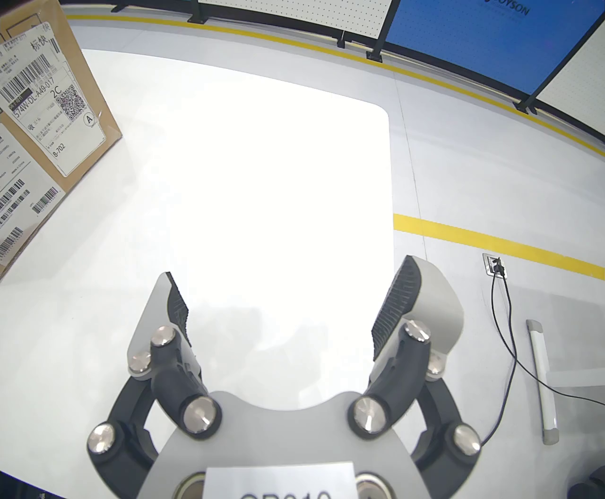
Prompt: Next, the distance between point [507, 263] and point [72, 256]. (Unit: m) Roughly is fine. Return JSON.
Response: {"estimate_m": 1.57}

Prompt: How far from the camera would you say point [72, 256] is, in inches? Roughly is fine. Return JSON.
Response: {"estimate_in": 9}

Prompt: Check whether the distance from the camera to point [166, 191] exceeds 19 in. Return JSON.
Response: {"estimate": false}

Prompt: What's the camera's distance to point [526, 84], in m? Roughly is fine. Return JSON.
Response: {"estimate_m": 1.79}

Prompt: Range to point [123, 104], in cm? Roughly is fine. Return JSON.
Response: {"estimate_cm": 32}

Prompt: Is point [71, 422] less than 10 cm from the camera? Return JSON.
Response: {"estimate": false}

